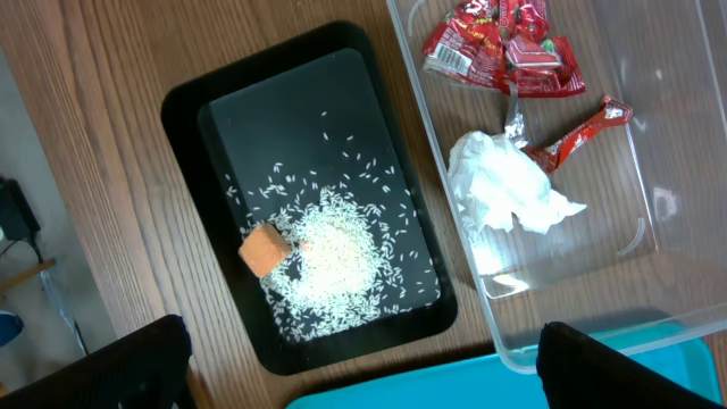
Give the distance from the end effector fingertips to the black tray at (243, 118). Around 0.290 m.
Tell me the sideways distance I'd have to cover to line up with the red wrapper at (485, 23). 0.096 m right.
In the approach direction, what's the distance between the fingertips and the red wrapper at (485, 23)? Around 0.257 m.
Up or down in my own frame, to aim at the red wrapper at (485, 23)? Up.
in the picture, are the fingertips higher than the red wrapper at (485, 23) No.
